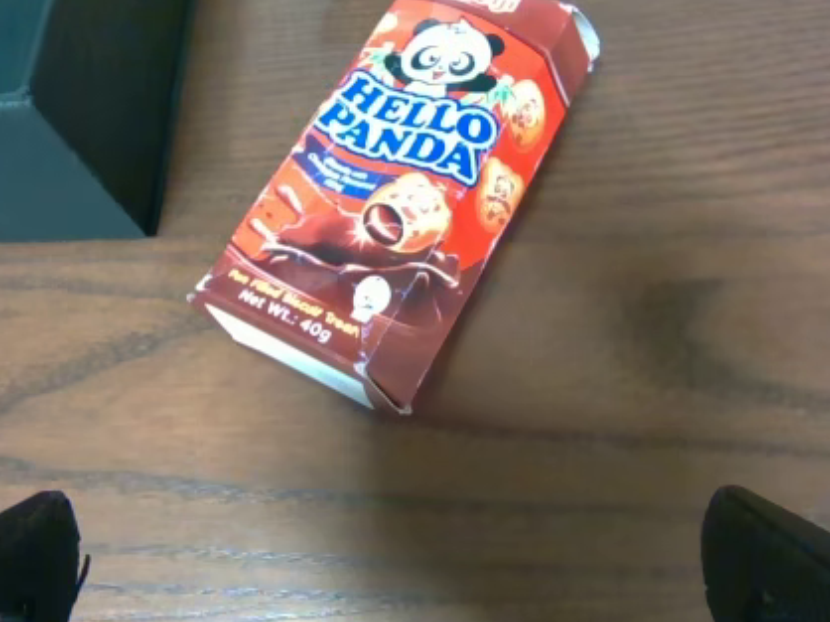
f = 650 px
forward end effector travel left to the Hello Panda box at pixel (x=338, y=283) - 9.2 centimetres
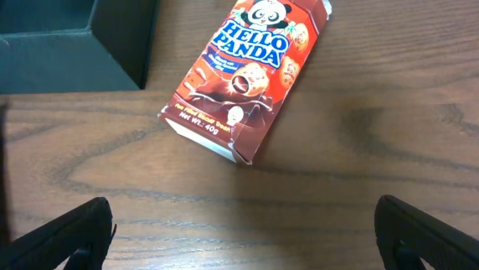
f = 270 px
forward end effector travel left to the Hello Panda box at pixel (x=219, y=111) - 9.1 centimetres
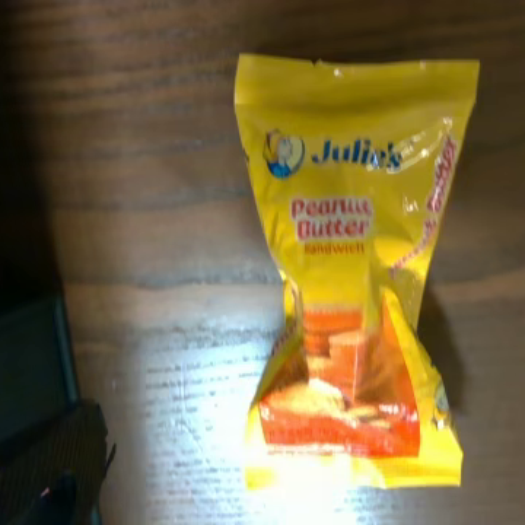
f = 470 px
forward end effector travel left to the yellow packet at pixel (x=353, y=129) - 5.1 centimetres
